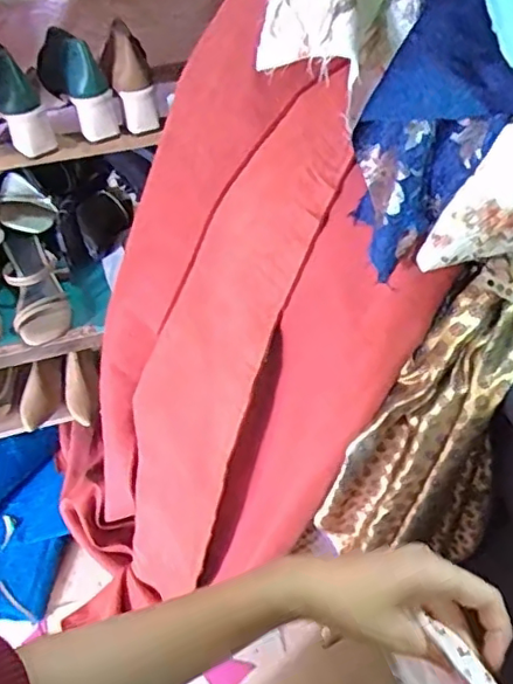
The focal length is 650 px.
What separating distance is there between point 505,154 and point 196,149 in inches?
13.53

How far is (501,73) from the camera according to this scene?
541 millimetres

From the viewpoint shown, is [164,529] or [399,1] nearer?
[399,1]

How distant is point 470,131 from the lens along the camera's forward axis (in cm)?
56.4

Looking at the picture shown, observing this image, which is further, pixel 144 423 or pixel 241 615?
pixel 144 423

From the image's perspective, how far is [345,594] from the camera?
14.93 inches

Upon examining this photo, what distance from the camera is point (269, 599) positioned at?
387mm

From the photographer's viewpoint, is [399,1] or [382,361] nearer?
[399,1]

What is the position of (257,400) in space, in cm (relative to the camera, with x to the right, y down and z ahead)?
(0.1, 7.2, 80.6)

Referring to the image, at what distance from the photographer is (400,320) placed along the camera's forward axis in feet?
2.267

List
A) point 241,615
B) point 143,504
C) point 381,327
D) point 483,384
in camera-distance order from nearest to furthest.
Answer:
point 241,615, point 483,384, point 381,327, point 143,504

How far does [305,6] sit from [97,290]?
1.914 feet

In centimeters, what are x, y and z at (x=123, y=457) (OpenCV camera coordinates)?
(-23.7, 20.6, 115.7)

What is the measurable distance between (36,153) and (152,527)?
0.704 meters

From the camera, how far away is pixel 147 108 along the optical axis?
882 mm

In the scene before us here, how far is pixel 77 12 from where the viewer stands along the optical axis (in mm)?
1129

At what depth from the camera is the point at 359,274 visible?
0.682 metres

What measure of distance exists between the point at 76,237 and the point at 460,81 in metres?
0.688

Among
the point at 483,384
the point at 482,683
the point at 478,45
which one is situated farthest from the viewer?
the point at 483,384

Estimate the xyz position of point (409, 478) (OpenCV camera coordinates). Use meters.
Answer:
(0.166, 0.148, 0.708)

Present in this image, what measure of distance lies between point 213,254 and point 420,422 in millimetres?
285

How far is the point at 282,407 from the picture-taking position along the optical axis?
0.801 m

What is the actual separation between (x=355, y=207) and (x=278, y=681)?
3.026 ft
